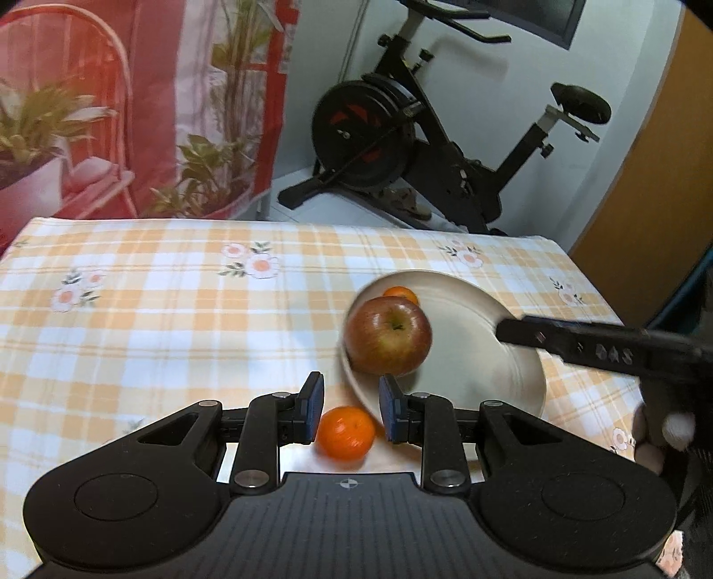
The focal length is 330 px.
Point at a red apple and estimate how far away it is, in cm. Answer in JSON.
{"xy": [387, 332], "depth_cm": 22.9}
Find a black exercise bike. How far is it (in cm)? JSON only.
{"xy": [365, 121], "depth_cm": 114.7}
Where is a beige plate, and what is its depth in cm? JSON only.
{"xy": [469, 369], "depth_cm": 29.2}
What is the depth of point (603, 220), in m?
0.632
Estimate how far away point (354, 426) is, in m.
0.203
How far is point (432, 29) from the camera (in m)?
1.023
